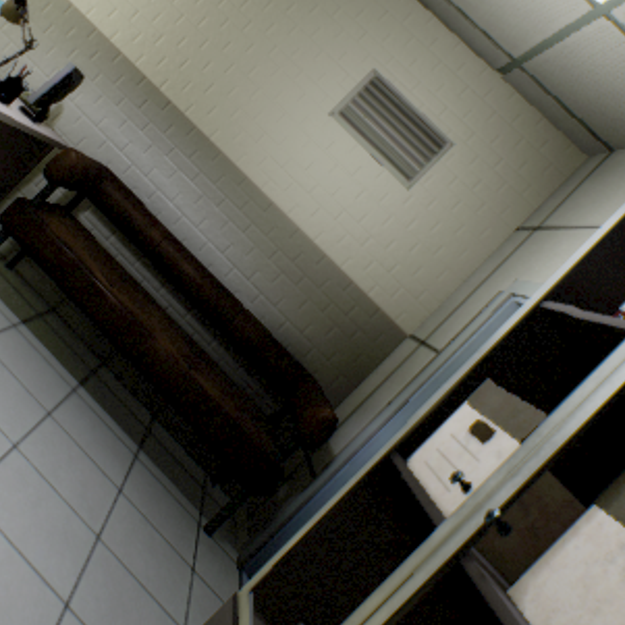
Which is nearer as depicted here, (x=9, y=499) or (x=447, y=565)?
(x=447, y=565)

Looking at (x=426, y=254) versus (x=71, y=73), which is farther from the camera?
(x=426, y=254)

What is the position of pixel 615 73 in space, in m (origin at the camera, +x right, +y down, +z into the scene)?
(1.58, -1.29, 3.68)

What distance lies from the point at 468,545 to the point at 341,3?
3.98 m

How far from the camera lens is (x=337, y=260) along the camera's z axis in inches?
181

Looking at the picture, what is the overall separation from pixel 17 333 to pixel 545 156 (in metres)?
3.57

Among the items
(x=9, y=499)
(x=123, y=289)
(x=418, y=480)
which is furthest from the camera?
(x=123, y=289)

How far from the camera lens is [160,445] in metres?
4.29

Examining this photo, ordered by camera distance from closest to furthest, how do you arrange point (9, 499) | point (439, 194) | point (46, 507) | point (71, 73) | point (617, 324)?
1. point (617, 324)
2. point (9, 499)
3. point (46, 507)
4. point (71, 73)
5. point (439, 194)

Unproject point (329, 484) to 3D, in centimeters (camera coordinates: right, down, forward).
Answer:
(5, 88, 385)

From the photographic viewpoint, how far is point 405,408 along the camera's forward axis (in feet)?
12.6

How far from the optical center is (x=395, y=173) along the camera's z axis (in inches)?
180

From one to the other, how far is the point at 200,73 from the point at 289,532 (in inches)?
114

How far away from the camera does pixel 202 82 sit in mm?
4356

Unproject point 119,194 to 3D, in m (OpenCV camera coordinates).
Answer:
(-1.30, -0.79, 4.25)

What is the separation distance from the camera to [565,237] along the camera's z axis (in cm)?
392

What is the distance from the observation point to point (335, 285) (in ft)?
15.2

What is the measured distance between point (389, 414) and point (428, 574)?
8.40 feet

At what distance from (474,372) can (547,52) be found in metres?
2.80

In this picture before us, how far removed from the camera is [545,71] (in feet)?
13.6

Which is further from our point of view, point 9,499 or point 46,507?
point 46,507

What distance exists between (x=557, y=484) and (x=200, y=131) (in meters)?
3.48

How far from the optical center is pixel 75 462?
122 inches
